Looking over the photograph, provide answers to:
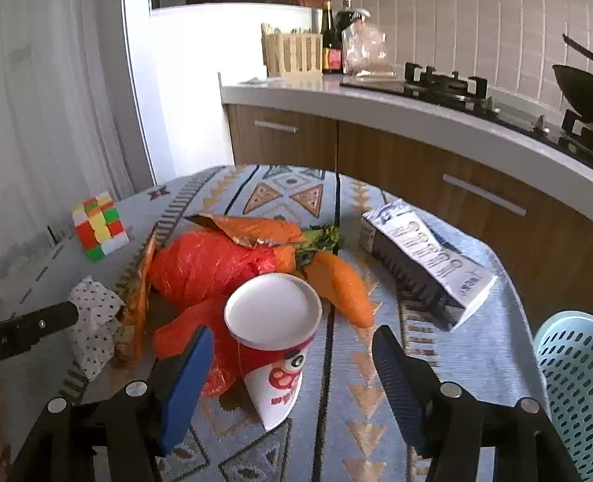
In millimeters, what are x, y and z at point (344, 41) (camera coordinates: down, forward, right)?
(-665, 803, 158)

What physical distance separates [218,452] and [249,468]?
0.93 inches

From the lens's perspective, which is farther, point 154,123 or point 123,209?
point 154,123

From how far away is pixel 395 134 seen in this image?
447 mm

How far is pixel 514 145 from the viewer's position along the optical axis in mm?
298

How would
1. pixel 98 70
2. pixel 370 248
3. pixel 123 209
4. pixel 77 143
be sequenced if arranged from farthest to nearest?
1. pixel 77 143
2. pixel 98 70
3. pixel 123 209
4. pixel 370 248

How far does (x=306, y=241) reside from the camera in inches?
10.79

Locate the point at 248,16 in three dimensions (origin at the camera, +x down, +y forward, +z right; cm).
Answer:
(-65.2, 65.8, -13.7)

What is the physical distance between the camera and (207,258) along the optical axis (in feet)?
0.63

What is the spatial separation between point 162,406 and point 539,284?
515 mm

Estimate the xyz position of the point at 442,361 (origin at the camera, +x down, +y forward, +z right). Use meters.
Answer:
(0.092, 0.195, 0.115)

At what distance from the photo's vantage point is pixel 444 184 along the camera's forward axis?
0.42 meters

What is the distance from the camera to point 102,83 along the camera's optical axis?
71.1 centimetres

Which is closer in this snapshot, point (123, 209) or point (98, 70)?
point (123, 209)

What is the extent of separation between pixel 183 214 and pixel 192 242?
175mm

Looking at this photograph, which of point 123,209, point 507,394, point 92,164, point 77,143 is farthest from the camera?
point 92,164

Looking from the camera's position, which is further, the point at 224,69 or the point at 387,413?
the point at 224,69

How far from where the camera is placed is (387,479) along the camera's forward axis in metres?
0.13

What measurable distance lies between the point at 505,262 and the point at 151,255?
1.600 feet

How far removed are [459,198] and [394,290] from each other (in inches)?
10.31

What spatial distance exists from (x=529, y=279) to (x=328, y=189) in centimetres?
35.9

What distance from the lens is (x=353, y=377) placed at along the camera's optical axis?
188 mm

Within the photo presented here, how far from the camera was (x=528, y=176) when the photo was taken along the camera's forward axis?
29.9 centimetres
